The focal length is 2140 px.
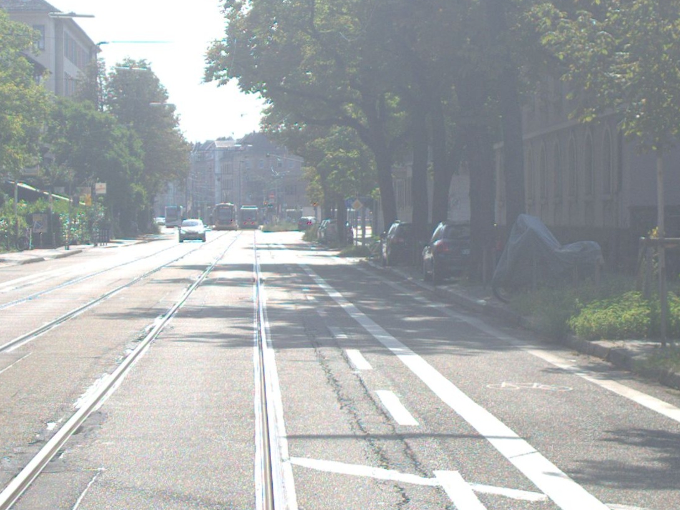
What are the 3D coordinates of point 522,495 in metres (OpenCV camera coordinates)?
(1.02, 1.33, 12.03)

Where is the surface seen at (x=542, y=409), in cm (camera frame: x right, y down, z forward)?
(168, 127, 1784)

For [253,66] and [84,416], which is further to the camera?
[253,66]

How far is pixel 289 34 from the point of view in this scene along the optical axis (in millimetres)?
64288

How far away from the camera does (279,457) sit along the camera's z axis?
546 inches

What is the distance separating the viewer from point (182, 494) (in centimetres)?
1184

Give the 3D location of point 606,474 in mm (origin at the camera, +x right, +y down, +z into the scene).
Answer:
(1614, 1322, 13061)

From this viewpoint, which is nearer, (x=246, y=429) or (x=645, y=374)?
(x=246, y=429)

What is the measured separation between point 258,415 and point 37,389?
3116 mm

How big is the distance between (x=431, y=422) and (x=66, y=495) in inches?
192

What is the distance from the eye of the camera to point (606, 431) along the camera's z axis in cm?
1604

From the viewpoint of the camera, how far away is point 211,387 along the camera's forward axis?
19521 mm

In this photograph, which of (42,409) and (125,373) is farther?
(125,373)

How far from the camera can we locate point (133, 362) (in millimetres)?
23095

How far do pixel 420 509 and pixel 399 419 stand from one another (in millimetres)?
5587

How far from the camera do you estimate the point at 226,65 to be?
255 ft

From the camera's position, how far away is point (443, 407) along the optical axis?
17627 millimetres

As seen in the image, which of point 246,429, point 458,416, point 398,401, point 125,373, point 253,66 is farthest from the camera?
point 253,66

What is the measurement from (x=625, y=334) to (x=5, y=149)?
2137 inches

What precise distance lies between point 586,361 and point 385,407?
6.97 m

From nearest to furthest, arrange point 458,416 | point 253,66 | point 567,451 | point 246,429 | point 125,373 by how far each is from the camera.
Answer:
point 567,451
point 246,429
point 458,416
point 125,373
point 253,66

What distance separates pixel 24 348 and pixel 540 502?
14.5 m

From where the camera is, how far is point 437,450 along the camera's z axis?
14216 millimetres
